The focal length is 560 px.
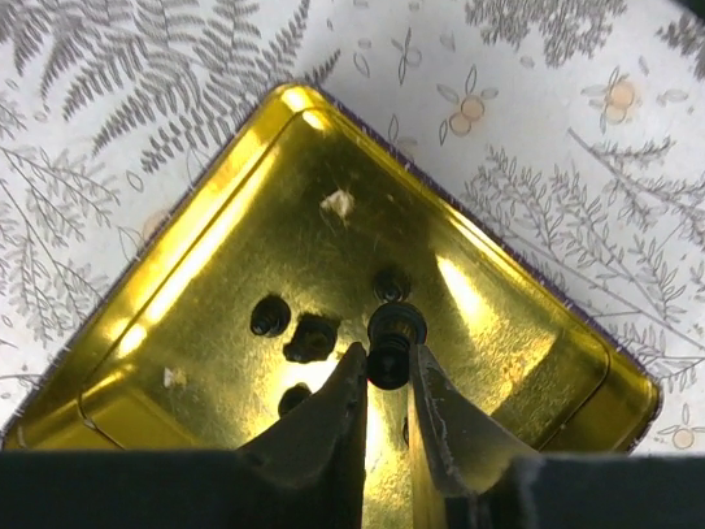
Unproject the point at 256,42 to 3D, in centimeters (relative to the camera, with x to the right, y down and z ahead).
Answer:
(-3.8, -9.0, 23.4)

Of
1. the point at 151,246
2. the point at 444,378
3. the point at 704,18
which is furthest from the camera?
the point at 704,18

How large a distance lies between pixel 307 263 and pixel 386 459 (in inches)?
3.62

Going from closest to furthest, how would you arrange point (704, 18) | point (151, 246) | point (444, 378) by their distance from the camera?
1. point (444, 378)
2. point (151, 246)
3. point (704, 18)

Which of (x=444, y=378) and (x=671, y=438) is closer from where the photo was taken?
(x=444, y=378)

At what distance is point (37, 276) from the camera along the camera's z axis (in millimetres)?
250

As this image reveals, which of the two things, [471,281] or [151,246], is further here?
[471,281]

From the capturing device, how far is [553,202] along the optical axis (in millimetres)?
230

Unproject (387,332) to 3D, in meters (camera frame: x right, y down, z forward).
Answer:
(0.010, 0.020, 0.162)

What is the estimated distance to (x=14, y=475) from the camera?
1.34 inches

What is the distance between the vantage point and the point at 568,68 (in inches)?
8.84

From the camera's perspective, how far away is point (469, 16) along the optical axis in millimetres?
226

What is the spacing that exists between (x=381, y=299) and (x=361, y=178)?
50 millimetres

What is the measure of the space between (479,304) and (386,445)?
0.240ft

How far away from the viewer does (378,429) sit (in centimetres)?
24.0

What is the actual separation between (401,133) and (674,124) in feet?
0.37

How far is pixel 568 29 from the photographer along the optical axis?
22.3 cm

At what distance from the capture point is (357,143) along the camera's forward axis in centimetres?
23.0

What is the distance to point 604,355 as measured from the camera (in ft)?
0.74

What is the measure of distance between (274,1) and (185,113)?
58mm

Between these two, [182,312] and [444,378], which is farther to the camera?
[182,312]

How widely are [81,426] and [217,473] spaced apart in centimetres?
24.4

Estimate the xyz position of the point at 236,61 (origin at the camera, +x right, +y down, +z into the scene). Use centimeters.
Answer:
(-4.6, -8.2, 23.6)
